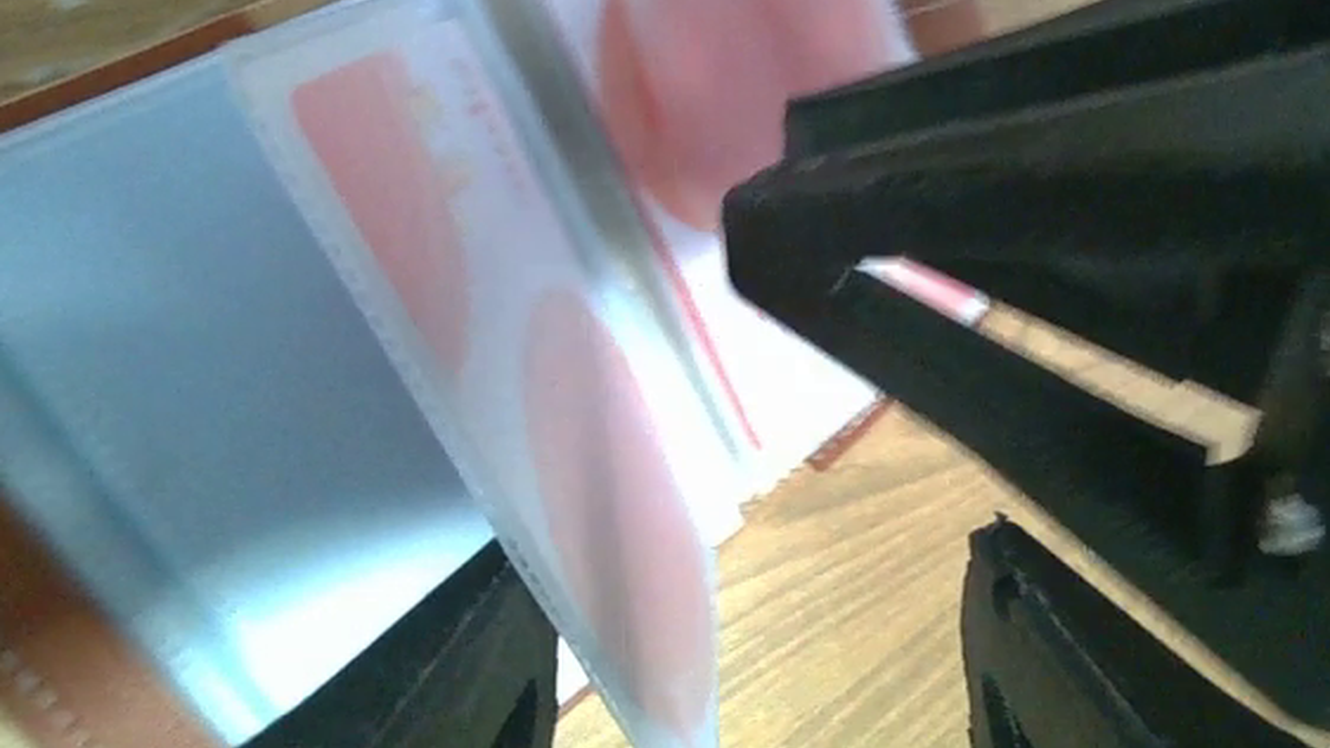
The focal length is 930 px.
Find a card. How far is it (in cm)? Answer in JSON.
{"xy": [564, 337], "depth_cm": 12.7}
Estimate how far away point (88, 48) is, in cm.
10.2
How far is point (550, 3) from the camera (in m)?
0.13
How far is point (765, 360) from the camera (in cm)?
15.5
